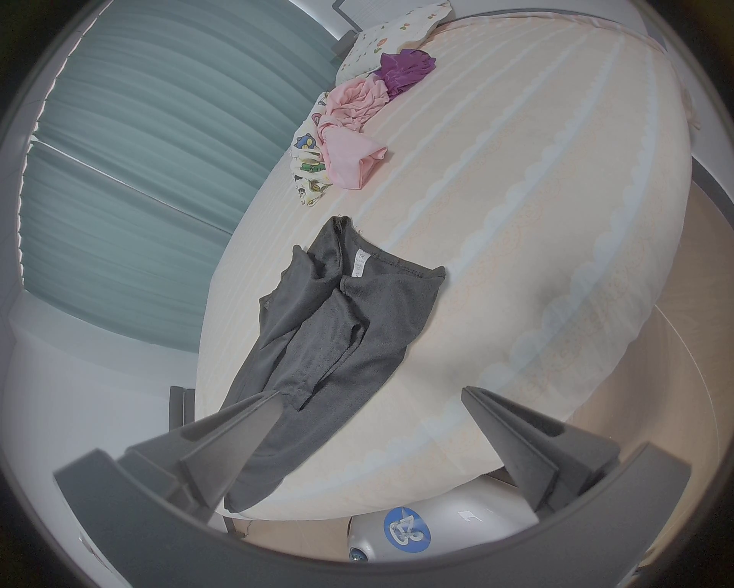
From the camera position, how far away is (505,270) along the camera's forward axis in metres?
0.121

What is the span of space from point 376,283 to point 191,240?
1.918 m

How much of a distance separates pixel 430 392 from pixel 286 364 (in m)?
0.182

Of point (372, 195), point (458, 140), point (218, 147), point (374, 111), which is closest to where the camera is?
point (458, 140)

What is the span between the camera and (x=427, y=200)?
0.185 meters

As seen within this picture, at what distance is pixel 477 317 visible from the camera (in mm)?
125

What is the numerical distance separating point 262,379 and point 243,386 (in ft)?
0.308

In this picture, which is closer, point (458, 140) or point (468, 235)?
point (468, 235)

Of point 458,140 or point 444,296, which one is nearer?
point 444,296

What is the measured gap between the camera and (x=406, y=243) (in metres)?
0.186

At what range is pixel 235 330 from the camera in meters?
0.456

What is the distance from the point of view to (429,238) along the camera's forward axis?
0.170 meters

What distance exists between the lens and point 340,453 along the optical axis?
15.7 centimetres

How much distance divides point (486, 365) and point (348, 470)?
6.06 inches

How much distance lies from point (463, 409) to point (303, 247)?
31.3cm

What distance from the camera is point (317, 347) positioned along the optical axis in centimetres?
19.9

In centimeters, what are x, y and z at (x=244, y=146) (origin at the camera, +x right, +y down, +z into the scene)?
(-87.8, -105.2, 107.2)

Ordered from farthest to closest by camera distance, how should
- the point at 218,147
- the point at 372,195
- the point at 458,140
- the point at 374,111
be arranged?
1. the point at 218,147
2. the point at 374,111
3. the point at 372,195
4. the point at 458,140

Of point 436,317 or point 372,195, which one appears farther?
point 372,195

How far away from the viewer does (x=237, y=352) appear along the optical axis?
40.0 centimetres

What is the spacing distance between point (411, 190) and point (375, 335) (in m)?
0.162

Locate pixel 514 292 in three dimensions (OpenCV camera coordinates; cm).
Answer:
(9.7, -0.1, 11.3)

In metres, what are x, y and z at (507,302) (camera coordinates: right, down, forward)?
(0.092, 0.006, 0.114)
